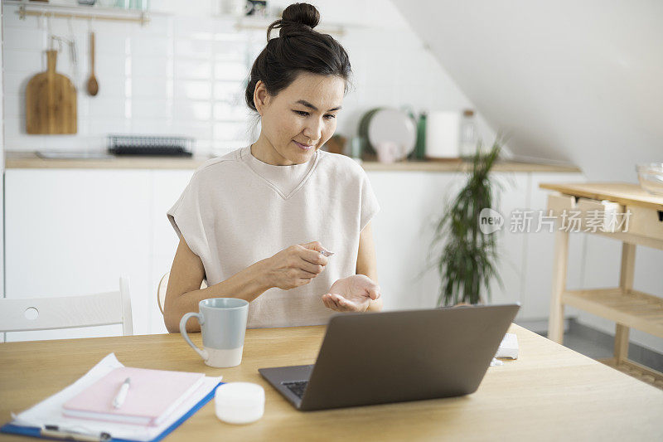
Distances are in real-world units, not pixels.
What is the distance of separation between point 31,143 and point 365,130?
5.64 feet

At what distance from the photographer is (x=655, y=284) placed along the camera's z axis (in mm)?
3537

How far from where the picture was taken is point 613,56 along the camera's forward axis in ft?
9.41

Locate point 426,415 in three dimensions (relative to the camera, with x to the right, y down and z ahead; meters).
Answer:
(0.14, 0.29, 1.03)

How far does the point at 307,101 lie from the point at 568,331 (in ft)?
9.92

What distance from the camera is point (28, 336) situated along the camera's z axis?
3.04 m

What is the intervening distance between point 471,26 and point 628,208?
1.28 metres

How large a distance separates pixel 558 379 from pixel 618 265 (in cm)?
287

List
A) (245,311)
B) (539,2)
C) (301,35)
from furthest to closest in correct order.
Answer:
1. (539,2)
2. (301,35)
3. (245,311)

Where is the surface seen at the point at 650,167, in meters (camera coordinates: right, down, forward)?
(1.22, -0.21, 2.68)

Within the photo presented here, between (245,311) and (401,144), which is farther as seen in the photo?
(401,144)

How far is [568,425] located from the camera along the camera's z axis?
3.34 feet

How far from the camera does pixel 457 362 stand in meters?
1.05

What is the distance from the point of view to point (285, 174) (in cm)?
168

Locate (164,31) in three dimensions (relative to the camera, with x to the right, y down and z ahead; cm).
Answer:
(-86, -97, 361)

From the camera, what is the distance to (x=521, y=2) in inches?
121

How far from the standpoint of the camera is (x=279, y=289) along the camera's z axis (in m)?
1.63

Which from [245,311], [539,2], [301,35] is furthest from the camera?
[539,2]

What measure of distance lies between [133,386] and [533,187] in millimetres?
3072

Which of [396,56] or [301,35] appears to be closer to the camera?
[301,35]

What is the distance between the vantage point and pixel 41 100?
11.3 feet

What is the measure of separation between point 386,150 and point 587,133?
999mm

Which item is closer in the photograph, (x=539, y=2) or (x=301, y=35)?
(x=301, y=35)
